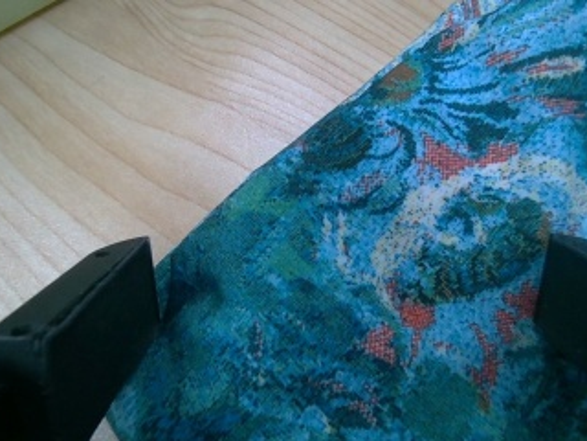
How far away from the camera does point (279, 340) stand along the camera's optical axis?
0.07 meters

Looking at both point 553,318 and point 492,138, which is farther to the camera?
point 492,138

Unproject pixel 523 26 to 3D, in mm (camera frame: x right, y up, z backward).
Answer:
(58, 49, -98)

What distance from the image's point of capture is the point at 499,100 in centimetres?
9.6

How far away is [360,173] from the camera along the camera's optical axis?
0.09m

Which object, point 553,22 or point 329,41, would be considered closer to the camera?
point 553,22

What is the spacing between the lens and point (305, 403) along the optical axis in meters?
0.07

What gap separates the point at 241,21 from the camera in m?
0.14

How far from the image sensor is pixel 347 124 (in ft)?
0.29

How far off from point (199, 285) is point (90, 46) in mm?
107

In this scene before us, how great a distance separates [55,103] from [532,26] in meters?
0.14

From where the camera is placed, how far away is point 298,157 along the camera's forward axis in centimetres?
8.1

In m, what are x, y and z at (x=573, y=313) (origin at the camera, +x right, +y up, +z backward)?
(0.049, -0.016, -0.068)

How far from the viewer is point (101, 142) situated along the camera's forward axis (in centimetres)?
12.2

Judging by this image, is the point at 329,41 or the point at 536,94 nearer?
the point at 536,94

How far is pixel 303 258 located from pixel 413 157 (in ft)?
0.12

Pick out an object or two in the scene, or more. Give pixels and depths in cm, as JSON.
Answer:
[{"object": "fabric", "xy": [430, 276], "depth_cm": 8.3}]

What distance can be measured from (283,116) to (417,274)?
0.07 m
